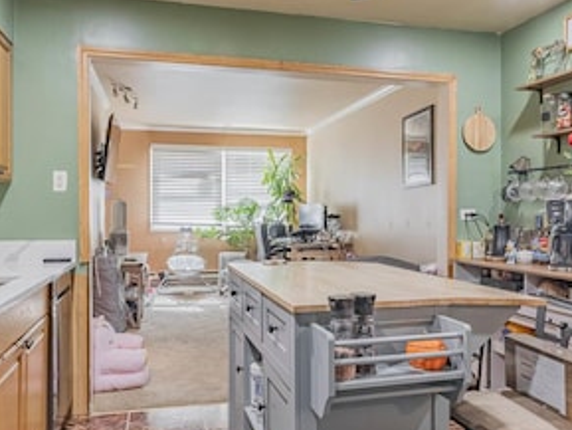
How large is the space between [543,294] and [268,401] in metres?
1.88

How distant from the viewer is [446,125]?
3911mm

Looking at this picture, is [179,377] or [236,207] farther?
[236,207]

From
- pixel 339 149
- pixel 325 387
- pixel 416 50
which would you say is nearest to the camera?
pixel 325 387

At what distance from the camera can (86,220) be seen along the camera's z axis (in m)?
3.30

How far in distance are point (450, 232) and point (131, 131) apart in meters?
6.11

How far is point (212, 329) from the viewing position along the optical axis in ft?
17.7

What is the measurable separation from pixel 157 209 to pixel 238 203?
50.5 inches

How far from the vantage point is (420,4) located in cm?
341

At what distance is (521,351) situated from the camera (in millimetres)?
1734

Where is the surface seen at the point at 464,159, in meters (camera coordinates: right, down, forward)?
(1.25, -0.39, 3.88)

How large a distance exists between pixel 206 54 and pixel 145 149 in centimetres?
543

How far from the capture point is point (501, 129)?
3896mm

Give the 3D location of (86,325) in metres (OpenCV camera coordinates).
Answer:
(-1.19, 0.66, 3.27)

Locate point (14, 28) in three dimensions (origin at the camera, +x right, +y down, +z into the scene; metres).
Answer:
(-1.56, -1.07, 3.16)

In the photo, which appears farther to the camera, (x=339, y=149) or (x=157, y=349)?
(x=339, y=149)

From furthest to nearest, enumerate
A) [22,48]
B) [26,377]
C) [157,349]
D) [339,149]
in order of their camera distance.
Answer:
[339,149] > [157,349] > [22,48] > [26,377]

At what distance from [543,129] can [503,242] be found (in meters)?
0.75

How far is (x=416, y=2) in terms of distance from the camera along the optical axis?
338 cm

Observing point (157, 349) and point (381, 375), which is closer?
point (381, 375)

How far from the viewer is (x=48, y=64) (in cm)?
322

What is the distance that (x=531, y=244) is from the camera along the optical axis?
3.39 m

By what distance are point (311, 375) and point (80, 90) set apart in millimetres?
2537
